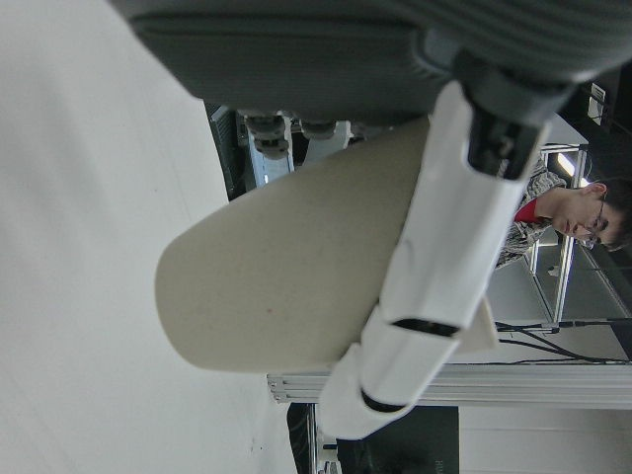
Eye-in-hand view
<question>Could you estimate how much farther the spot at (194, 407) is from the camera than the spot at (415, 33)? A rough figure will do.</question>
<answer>About 42 cm.</answer>
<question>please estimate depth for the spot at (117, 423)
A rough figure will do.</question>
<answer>About 37 cm.</answer>
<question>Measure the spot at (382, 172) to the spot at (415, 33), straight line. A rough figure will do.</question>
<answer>About 4 cm.</answer>
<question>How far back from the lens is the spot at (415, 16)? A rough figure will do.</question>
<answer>About 6 cm.</answer>
